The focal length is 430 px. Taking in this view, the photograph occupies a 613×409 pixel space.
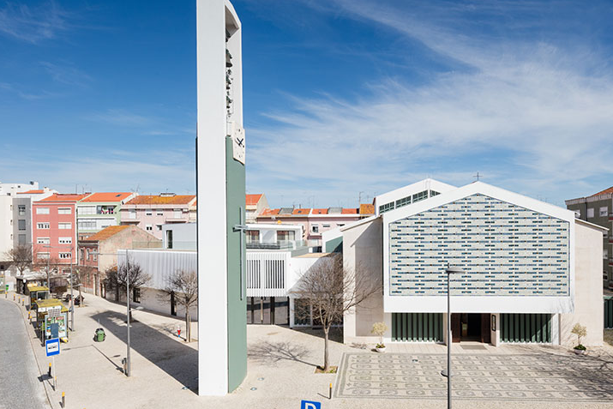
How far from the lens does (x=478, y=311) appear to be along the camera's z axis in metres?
28.5

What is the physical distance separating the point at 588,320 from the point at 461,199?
40.8ft

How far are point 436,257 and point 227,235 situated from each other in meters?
15.1

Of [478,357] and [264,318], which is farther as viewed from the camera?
[264,318]

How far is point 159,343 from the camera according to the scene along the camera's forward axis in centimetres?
3169

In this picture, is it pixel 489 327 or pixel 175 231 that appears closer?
pixel 489 327

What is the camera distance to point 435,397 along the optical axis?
2122 cm

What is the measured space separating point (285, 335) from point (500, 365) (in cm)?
1537

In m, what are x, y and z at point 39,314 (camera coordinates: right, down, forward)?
(-21.11, 8.68, 35.10)

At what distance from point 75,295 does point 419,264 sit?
4257 cm

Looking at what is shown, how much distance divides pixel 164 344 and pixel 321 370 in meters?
12.8

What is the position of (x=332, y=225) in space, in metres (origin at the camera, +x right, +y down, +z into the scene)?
(4.49, 3.55, 74.38)

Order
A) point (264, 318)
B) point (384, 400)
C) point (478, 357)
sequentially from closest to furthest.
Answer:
1. point (384, 400)
2. point (478, 357)
3. point (264, 318)

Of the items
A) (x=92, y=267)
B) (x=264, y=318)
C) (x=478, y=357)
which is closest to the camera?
(x=478, y=357)

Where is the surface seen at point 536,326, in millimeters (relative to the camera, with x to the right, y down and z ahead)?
(16169, 8562, 30052)

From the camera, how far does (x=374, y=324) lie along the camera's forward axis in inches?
1238

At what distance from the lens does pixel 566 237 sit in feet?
92.8

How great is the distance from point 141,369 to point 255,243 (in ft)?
48.4

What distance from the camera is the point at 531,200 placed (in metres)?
28.5

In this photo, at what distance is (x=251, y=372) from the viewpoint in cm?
2477

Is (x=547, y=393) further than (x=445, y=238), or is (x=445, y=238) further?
(x=445, y=238)

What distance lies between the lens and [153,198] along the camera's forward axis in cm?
7444

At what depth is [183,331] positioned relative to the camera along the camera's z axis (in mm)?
35189
